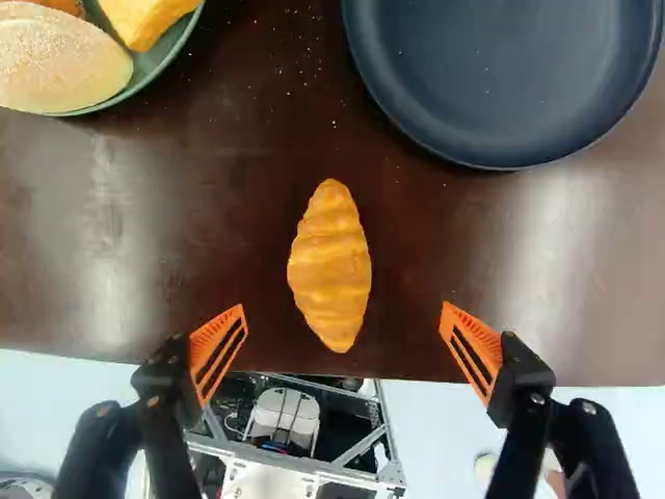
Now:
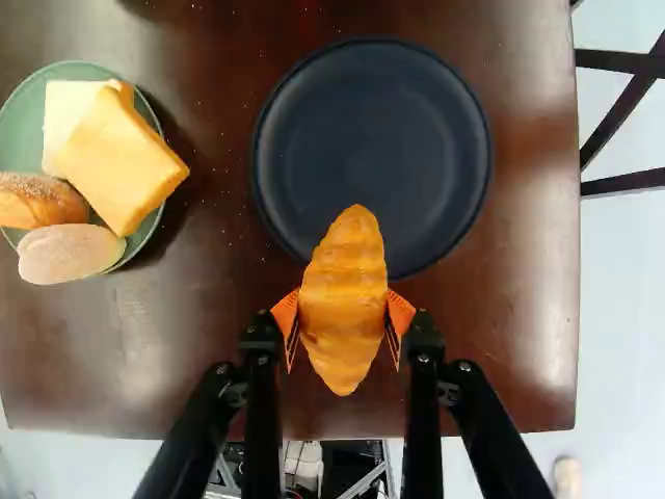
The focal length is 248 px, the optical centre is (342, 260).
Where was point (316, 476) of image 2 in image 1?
[312, 433]
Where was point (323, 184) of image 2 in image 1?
[441, 19]
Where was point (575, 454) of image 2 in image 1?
hidden
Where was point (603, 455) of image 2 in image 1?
hidden
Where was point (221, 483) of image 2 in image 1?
[209, 435]
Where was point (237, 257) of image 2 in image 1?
[297, 115]
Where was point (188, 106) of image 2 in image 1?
out of view
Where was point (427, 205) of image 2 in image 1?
[575, 75]
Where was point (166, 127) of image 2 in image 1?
out of view
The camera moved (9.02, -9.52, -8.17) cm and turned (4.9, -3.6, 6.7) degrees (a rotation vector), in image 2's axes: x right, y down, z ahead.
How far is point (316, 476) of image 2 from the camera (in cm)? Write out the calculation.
In image 1: (312, 433)
Lens distortion: small
Without the rotation = (312, 433) rotated by (-4.9, 3.6, -6.7) degrees = (349, 468)
Shift in x = 349 - 316 = 33 px
Pixels from centre = 349 - 342 = 7 px
Depth = (focal length * move right - pixels from centre * move ahead) / shift = (248 * 9.02 - 7 * (-8.17)) / 33 = (2236.96 - (-57.19)) / 33 = 2294.15 / 33 = 69.5 cm
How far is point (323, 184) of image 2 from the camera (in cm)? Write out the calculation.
In image 1: (441, 19)
Lens distortion: too large to triangulate
Depth by eye ≈ 28.3 cm
